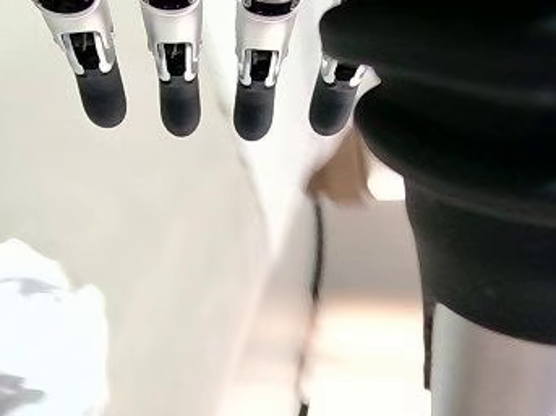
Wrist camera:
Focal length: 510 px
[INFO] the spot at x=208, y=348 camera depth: 545 millimetres
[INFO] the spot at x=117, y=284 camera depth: 391 millimetres
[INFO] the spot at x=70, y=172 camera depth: 353 millimetres
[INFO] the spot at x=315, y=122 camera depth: 167 millimetres
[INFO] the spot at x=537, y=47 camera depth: 48 millimetres
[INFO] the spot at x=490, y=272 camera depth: 63 millimetres
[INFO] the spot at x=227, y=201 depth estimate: 583 millimetres
